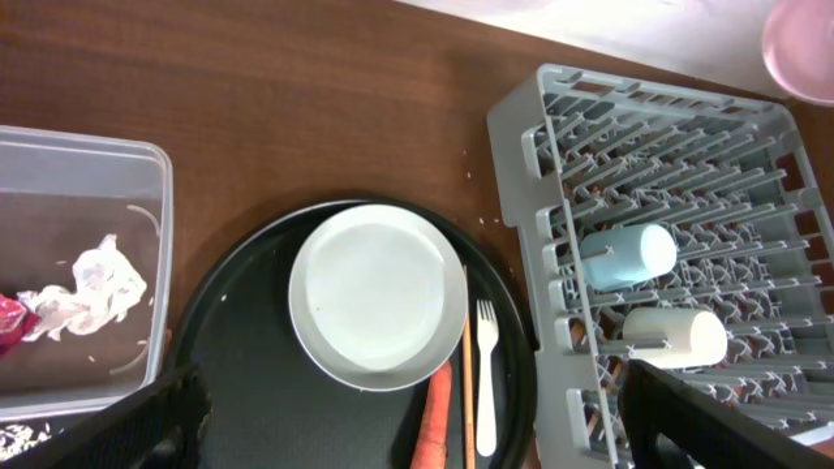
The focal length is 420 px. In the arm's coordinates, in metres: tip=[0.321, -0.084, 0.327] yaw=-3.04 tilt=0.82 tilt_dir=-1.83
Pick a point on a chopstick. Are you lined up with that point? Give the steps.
Chopstick: pixel (467, 334)
Where the gripper would land if lowered straight down: (288, 370)
Error right in the picture ≈ 0.184 m
Error up in the picture ≈ 0.039 m
Picture right, in the arm's axes = (cos(yaw), sin(yaw)) = (cos(-3.04), sin(-3.04)) = (-0.995, -0.101)
Picture up, in the arm's axes = (-sin(yaw), cos(yaw)) = (0.101, -0.995)
Move = error right · picture right + error up · picture up = 0.184 · (-0.995, -0.101) + 0.039 · (0.101, -0.995) = (-0.179, -0.057) m
New position = tip + move = (0.321, -0.084) + (-0.179, -0.057) = (0.142, -0.141) m
Distance to move = √((-0.179)² + (-0.057)²) = 0.188 m
Lined up (within 0.02 m)? 0.188 ≥ 0.02, so no
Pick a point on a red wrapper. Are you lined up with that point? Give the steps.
Red wrapper: pixel (18, 319)
Where the gripper would land if lowered straight down: (288, 370)
Error right in the picture ≈ -0.205 m
Error up in the picture ≈ 0.034 m
Picture right, in the arm's axes = (cos(yaw), sin(yaw)) = (cos(-3.04), sin(-3.04)) = (-0.995, -0.101)
Picture up, in the arm's axes = (-sin(yaw), cos(yaw)) = (0.101, -0.995)
Move = error right · picture right + error up · picture up = -0.205 · (-0.995, -0.101) + 0.034 · (0.101, -0.995) = (0.207, -0.013) m
New position = tip + move = (0.321, -0.084) + (0.207, -0.013) = (0.528, -0.097) m
Distance to move = √(0.207² + (-0.013)²) = 0.207 m
Lined up (within 0.02 m)? 0.207 ≥ 0.02, so no
